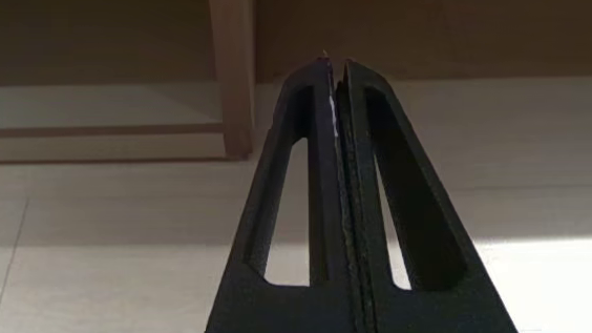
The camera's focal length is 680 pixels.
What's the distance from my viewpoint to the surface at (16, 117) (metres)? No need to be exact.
Around 0.87 metres.

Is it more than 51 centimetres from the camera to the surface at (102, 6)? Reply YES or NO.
YES

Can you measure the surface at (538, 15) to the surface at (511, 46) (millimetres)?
Roughly 89 millimetres.

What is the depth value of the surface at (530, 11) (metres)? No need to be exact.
It's 1.08 metres away.

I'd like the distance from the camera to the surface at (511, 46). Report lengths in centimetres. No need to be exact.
The surface at (511, 46) sits about 104 centimetres away.

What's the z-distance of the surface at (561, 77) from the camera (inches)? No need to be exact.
I'd estimate 39 inches.

